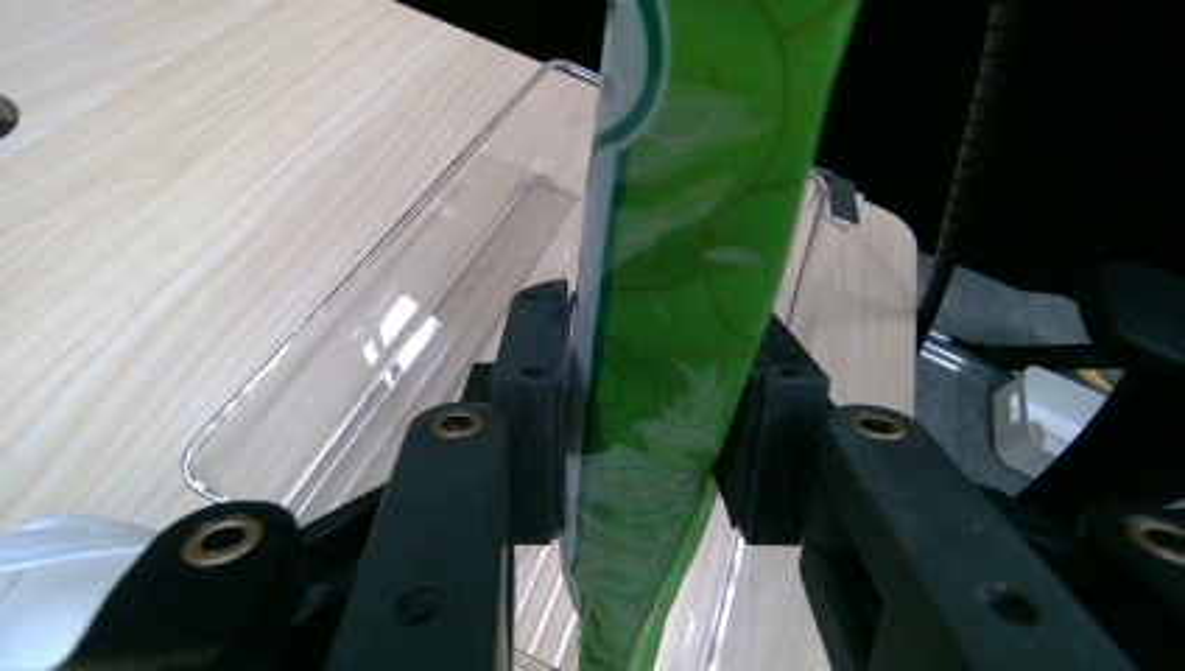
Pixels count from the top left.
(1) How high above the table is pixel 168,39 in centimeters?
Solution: 0.0
